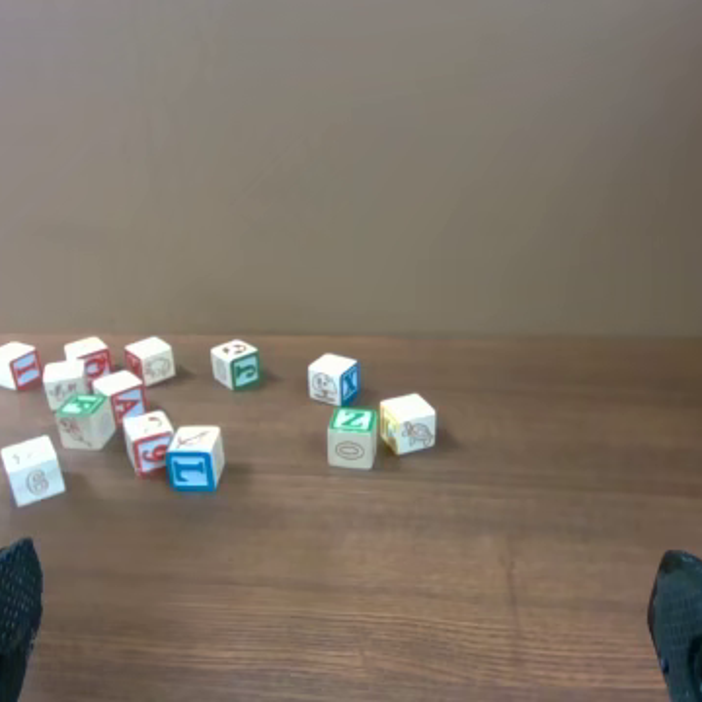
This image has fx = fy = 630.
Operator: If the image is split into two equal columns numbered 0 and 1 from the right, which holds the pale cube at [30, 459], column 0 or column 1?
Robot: Column 1.
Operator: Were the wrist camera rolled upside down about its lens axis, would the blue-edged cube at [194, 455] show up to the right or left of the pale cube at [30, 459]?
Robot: Left.
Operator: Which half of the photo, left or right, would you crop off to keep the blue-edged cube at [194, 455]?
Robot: Right.
